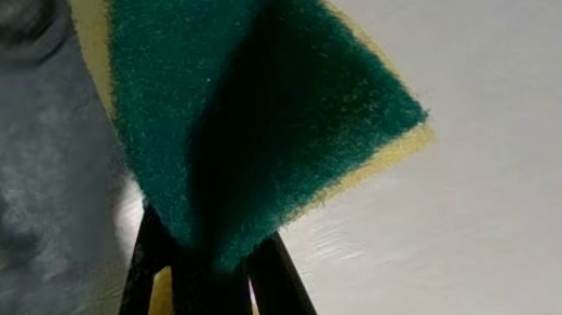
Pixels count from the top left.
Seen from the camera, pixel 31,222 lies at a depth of 50.2 cm.
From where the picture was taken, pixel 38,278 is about 50.2 cm away.
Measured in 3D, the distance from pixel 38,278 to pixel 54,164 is 8.8 cm.
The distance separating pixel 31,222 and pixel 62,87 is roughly 10.6 cm.
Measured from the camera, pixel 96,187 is 55.0 cm away.
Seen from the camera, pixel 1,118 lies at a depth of 49.1 cm.
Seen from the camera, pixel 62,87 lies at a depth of 52.8 cm.
